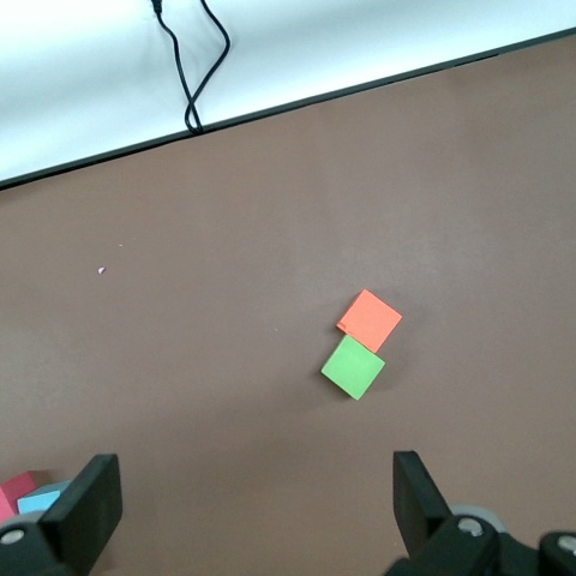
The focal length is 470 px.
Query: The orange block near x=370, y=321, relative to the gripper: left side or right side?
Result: The orange block near x=370, y=321? right.
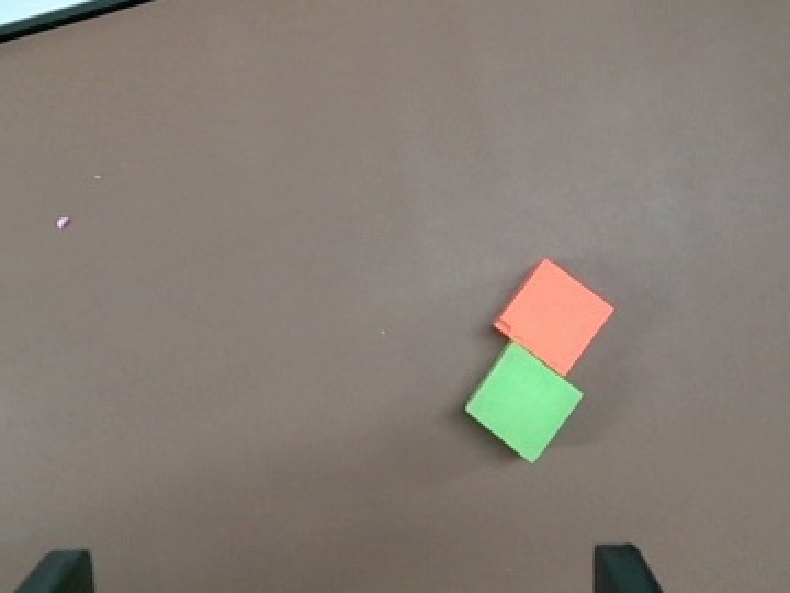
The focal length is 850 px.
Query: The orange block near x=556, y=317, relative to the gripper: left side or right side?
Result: The orange block near x=556, y=317? right.
